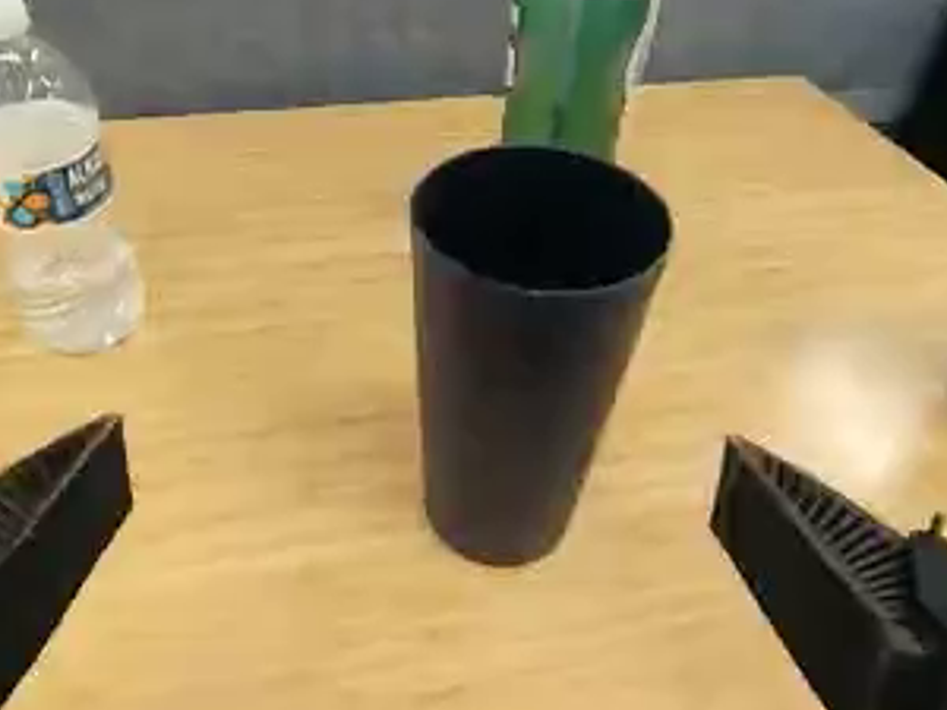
How long does the black cup seen at (541, 244) measure from end to end, in cm? Answer: ~16.9 cm.
Distance of the black cup seen at (541, 244) from the lens, in cm? Answer: ~30.4 cm.
Would you say the black cup seen at (541, 244) is wider than 3 cm? Answer yes or no. Answer: Yes.
